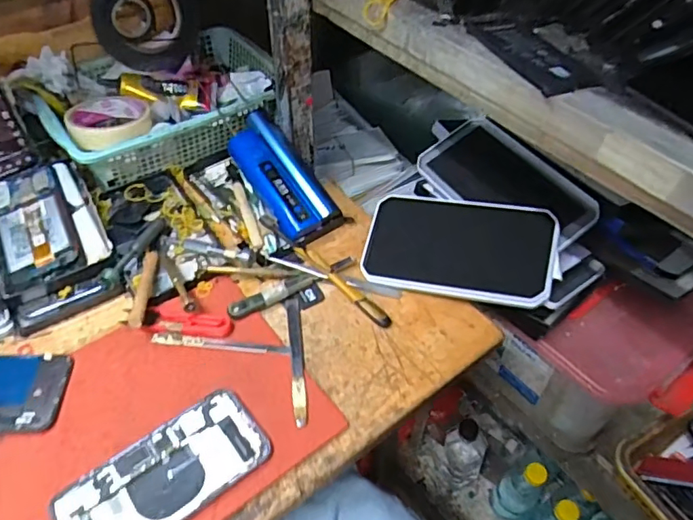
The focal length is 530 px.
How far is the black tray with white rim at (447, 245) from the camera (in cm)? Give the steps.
Edge pixels: (365, 243), (559, 271)
Physical size across the view: about 19.0 cm
Size in the image = sqrt((559 - 365)^2 + (271 - 243)^2) = 196 px
Depth = focal length * physical size / size in the image = 530 * 19.0 / 196 = 51.4 cm
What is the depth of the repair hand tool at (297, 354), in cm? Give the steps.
Edge pixels: (292, 297), (301, 428)
Physical size across the view: about 11.6 cm
Size in the image = sqrt((301 - 292)^2 + (428 - 297)^2) = 131 px
Depth = focal length * physical size / size in the image = 530 * 11.6 / 131 = 46.9 cm
